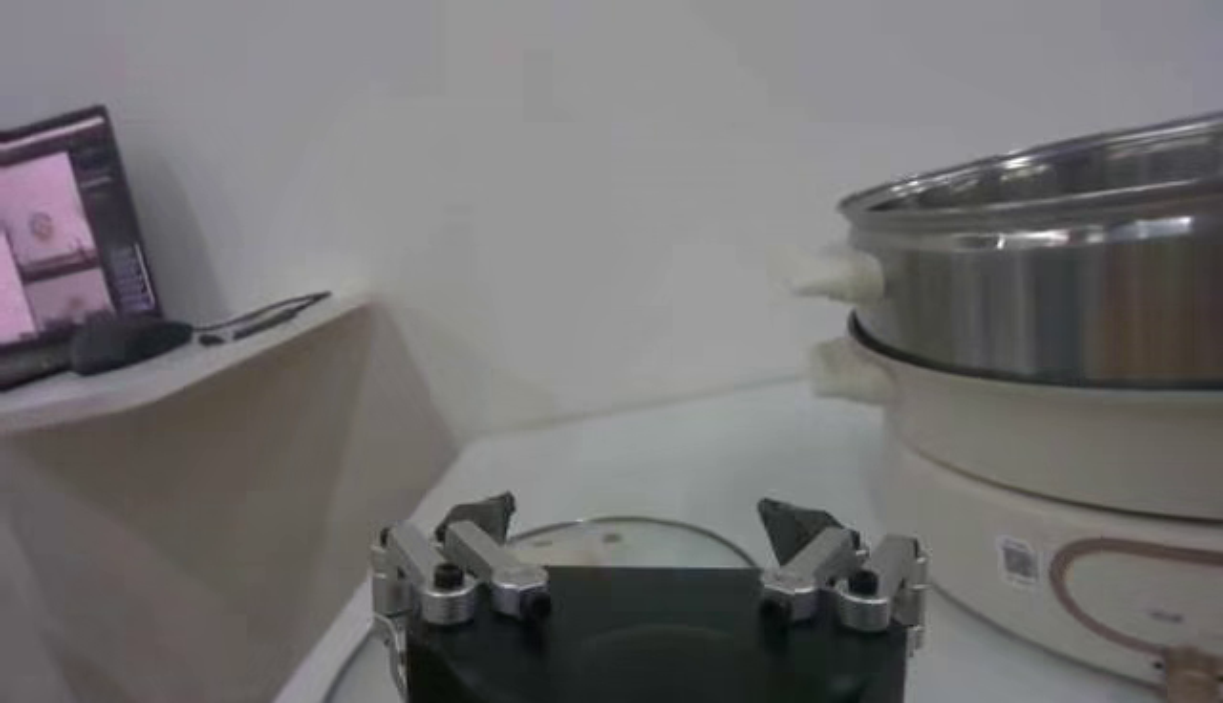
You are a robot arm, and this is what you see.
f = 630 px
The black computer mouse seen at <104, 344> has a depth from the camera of five hundred twenty-eight millimetres.
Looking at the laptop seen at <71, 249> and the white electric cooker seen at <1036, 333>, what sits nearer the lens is the white electric cooker.
